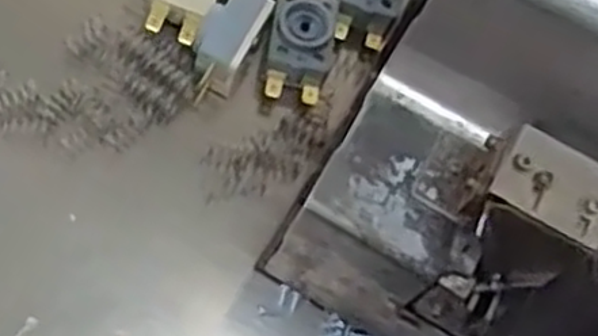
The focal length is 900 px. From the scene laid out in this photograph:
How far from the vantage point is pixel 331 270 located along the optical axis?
306 mm

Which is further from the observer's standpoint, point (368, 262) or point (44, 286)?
point (44, 286)

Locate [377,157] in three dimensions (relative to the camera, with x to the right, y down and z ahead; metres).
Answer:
(0.024, -0.003, 0.284)

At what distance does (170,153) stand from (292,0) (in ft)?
0.272

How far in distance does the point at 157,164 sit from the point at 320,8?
96mm

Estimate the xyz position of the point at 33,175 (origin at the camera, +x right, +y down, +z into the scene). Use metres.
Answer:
(-0.103, 0.003, 0.339)

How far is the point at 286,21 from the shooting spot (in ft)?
1.212

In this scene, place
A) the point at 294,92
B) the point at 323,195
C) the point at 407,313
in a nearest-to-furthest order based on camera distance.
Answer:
the point at 323,195
the point at 407,313
the point at 294,92

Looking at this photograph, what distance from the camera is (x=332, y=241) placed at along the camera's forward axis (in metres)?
0.287

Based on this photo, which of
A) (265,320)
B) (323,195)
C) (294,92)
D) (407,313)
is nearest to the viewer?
(323,195)

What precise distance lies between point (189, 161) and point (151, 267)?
0.149 feet

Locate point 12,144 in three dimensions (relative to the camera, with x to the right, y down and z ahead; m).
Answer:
(-0.112, -0.009, 0.341)

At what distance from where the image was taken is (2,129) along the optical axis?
13.45 inches

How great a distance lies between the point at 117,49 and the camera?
1.183 ft

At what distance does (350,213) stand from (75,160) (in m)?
0.124

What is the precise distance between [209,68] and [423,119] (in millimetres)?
98

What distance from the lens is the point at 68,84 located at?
35.1cm

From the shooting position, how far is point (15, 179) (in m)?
0.337

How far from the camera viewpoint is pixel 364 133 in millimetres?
286

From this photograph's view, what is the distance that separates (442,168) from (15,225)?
0.159 meters

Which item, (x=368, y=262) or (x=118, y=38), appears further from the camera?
(x=118, y=38)

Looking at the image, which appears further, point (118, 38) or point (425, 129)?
point (118, 38)

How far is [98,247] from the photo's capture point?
1.099ft
